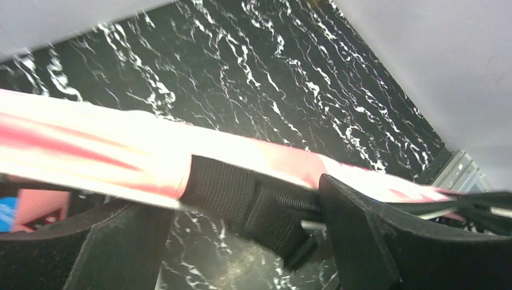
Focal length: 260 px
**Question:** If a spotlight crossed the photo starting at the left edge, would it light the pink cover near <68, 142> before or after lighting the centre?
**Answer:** Before

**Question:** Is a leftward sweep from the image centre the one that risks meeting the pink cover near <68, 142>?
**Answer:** Yes

